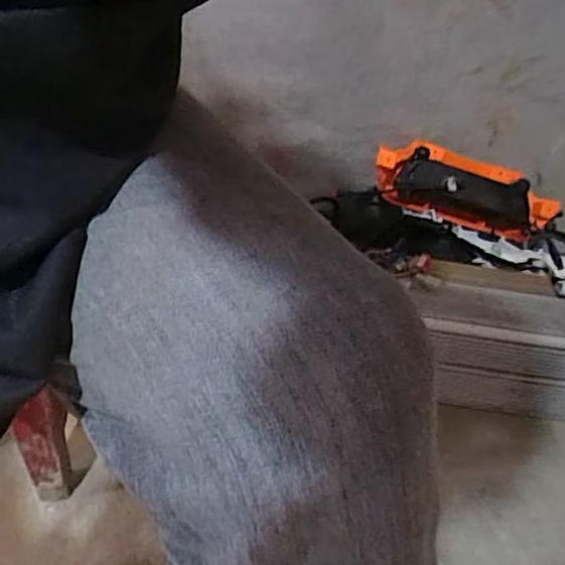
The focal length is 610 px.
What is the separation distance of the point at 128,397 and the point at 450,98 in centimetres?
78.0

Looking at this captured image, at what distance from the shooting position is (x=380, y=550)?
0.634 feet

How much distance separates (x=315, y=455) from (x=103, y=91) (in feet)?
0.426

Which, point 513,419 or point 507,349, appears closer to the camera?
point 507,349

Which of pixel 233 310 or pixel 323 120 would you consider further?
pixel 323 120

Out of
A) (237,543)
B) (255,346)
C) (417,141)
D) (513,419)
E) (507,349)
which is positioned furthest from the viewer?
(417,141)

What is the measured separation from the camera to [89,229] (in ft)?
0.656

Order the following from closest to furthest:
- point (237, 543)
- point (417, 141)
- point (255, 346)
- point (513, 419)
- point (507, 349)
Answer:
point (255, 346) < point (237, 543) < point (507, 349) < point (513, 419) < point (417, 141)

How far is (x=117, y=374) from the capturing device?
0.191m

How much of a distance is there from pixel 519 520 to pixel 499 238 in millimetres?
379

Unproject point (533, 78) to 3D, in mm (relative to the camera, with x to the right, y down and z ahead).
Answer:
(347, -283, 837)

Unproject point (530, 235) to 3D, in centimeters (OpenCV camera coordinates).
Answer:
(36.6, -7.0, 89.8)

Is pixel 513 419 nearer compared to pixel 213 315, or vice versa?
pixel 213 315

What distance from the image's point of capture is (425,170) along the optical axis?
890 millimetres

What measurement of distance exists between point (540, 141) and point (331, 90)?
0.324 meters

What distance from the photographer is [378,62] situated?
805 millimetres

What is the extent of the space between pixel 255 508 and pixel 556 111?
2.820 ft

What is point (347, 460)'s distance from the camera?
177 mm

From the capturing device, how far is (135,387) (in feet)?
0.615

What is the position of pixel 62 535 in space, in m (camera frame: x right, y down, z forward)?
(-0.219, 0.252, 0.610)

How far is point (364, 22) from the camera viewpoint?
2.583ft

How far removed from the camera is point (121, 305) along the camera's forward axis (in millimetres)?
187
